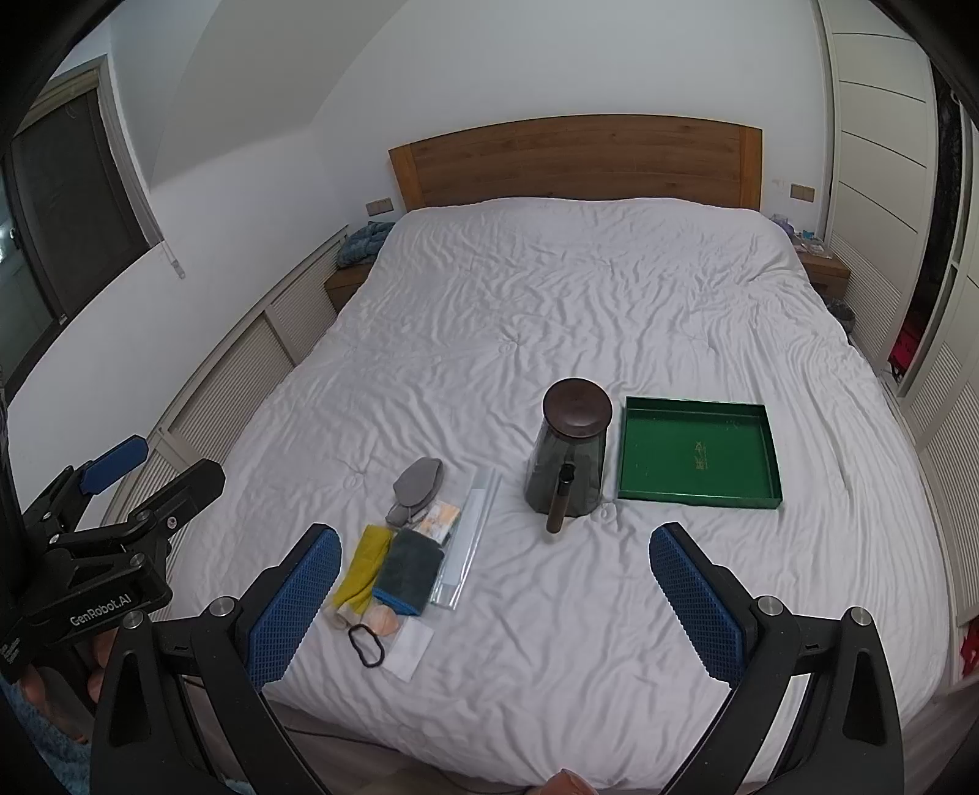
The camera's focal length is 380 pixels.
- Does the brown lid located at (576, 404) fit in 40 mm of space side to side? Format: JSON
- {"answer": false}
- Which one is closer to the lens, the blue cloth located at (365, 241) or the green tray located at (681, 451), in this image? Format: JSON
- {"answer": "green tray"}
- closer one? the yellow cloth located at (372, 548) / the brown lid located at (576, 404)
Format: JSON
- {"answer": "brown lid"}
